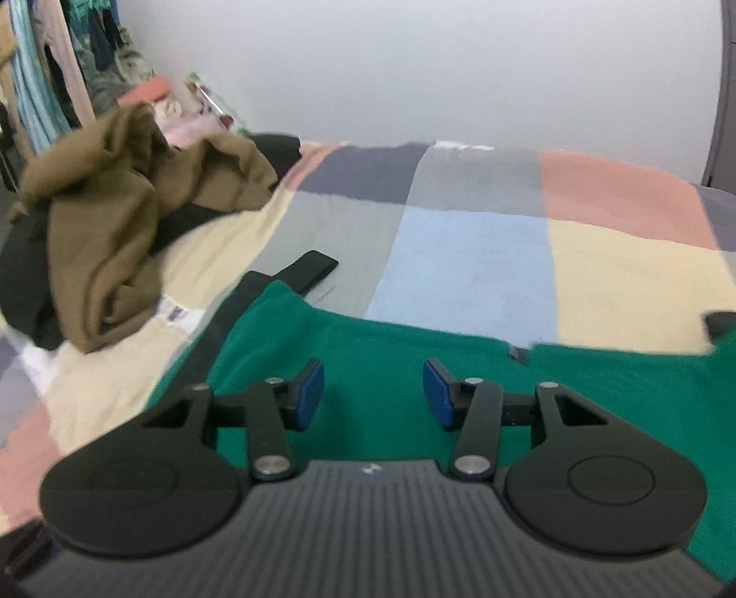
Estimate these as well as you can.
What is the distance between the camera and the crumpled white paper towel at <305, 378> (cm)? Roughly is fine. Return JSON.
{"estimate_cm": null}
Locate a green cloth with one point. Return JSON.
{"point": [376, 399]}
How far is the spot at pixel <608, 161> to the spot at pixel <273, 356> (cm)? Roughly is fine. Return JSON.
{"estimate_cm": 48}
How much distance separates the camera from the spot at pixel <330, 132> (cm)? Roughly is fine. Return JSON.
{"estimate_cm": 152}
